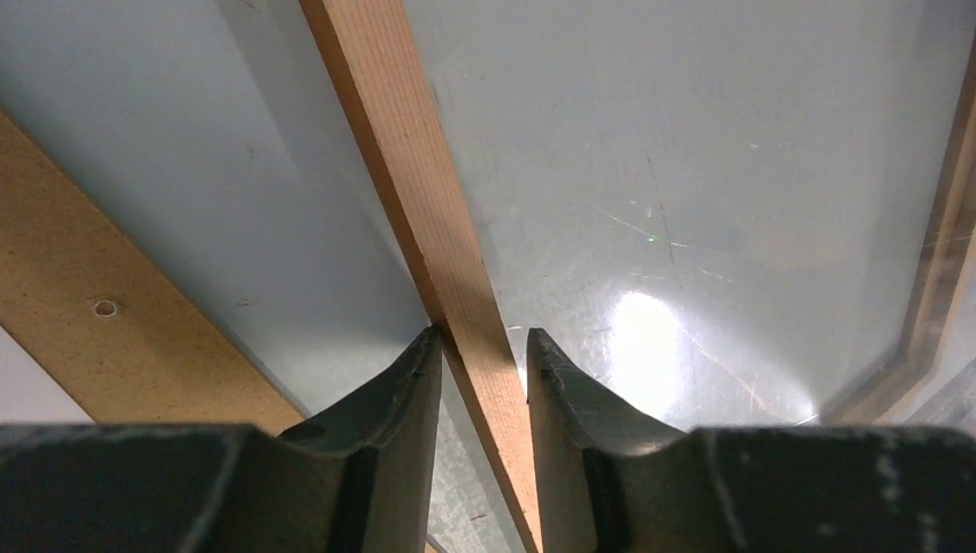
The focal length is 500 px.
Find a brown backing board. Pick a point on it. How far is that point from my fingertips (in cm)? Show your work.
Where the fingertips would meet: pixel (486, 340), depth ≈ 14.9 cm
Brown backing board: pixel (144, 363), depth ≈ 11.4 cm
Ahead = object depth - fingertip depth = 11.4 - 14.9 = -3.5 cm
Right of the fingertips ≈ -7.9 cm
Down from the fingertips ≈ 0.1 cm
Distance = √(ahead² + right² + down²) = √((-3.5)² + (-7.9)² + 0.1²) = 8.6 cm
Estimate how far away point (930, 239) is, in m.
0.32
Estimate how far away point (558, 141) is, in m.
0.15
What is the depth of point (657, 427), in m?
0.08
